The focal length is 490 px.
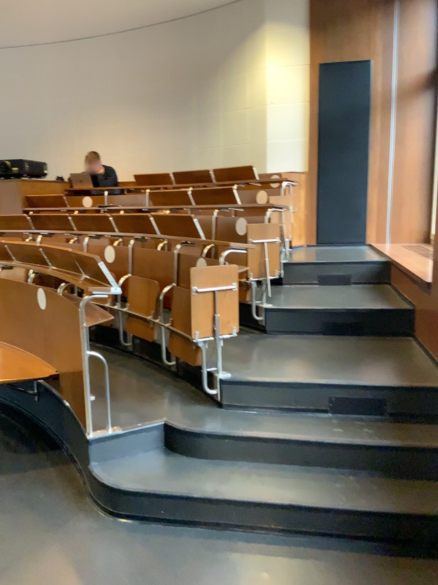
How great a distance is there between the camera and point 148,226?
4.02 meters

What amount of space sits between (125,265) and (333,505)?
2.46m

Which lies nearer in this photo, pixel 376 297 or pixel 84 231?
pixel 376 297

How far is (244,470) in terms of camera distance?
2441 mm

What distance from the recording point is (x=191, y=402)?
297 cm

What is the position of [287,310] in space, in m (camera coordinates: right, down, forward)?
(0.53, 0.19, 3.73)

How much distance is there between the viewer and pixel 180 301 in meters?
3.41

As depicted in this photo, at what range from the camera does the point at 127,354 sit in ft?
12.5

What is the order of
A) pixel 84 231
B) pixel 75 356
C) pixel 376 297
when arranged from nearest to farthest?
pixel 75 356
pixel 376 297
pixel 84 231

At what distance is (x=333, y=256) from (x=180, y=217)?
181cm

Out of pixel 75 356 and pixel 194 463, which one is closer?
pixel 194 463

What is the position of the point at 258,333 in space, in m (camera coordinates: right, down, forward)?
(0.30, 0.36, 3.70)

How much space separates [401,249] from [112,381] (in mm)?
2737

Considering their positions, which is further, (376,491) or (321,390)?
(321,390)

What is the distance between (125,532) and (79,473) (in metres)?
0.61

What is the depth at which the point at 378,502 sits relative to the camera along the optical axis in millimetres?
2172

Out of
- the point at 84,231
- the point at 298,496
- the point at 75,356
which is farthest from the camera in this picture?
the point at 84,231

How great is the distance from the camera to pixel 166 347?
3.41 meters

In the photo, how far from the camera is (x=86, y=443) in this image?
275 cm

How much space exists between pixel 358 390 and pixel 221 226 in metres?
1.68

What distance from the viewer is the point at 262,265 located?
3494 millimetres

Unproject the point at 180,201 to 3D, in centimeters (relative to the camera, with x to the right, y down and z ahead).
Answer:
(-38, -85, 485)

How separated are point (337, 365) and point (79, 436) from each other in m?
1.68
